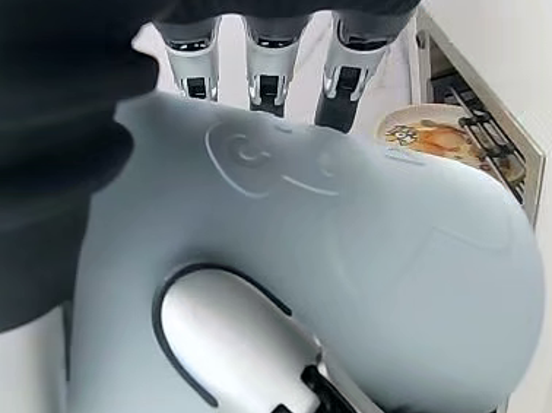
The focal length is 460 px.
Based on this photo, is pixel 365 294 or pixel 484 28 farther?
pixel 484 28

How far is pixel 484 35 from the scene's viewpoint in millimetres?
451

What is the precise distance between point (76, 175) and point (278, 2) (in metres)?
0.05

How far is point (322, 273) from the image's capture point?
0.393 feet

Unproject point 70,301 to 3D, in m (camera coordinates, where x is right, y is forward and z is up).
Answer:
(-0.039, 0.084, -0.018)

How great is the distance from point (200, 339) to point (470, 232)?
78mm

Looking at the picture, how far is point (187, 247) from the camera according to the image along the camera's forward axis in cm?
10.4

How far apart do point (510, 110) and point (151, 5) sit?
421 millimetres

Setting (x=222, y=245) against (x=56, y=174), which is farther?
(x=222, y=245)

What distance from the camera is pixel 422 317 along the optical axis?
127mm

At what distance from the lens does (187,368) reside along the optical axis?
92mm

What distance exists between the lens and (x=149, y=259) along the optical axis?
0.10m

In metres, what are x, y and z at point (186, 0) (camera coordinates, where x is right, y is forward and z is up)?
(-0.015, 0.077, 0.035)

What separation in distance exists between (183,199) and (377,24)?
0.205 ft

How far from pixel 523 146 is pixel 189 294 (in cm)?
38.8

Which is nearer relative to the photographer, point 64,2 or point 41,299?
point 64,2

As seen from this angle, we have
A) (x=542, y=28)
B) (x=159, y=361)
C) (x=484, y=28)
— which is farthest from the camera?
(x=484, y=28)

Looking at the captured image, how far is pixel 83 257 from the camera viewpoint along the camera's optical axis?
0.310 ft

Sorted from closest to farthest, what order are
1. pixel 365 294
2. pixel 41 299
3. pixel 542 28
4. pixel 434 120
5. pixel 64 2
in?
1. pixel 64 2
2. pixel 41 299
3. pixel 365 294
4. pixel 542 28
5. pixel 434 120

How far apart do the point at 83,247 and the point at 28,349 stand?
2.6 cm

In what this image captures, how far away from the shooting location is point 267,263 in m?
0.11

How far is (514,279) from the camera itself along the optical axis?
0.13 metres

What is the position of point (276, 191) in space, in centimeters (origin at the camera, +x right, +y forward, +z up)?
(0.0, 11.7, 0.4)
